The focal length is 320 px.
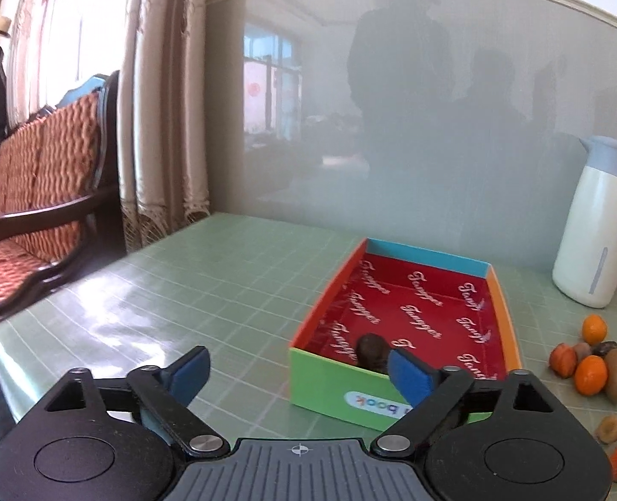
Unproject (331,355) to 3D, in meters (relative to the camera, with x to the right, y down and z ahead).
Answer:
(0.020, 0.091, 0.265)

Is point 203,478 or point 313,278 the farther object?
point 313,278

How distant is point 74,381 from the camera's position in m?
0.072

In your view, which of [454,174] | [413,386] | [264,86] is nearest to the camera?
[413,386]

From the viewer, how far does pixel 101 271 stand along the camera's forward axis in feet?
1.254

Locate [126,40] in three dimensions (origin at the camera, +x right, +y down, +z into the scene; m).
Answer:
(-0.377, -0.458, 0.486)

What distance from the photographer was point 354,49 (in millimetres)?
494

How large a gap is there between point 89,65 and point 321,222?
3.856 feet

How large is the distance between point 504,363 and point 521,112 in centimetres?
43.6

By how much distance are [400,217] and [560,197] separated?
1.022ft

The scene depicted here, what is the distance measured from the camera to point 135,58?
49.7cm

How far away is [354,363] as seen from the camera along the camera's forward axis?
0.845 ft

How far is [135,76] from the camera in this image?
509 millimetres

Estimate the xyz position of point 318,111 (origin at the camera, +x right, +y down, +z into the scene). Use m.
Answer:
(0.019, -0.262, 0.561)

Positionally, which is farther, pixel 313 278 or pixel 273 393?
pixel 313 278

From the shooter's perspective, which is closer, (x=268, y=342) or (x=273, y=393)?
(x=273, y=393)

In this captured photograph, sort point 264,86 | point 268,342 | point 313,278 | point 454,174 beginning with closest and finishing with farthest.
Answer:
point 268,342
point 313,278
point 454,174
point 264,86

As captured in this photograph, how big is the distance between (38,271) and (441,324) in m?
0.798

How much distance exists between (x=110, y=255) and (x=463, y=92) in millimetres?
826

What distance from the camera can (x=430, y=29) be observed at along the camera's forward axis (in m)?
0.428

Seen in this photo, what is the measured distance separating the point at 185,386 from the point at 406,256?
1.056ft

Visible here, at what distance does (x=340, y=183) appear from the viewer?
590mm

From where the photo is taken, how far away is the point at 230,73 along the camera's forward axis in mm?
598
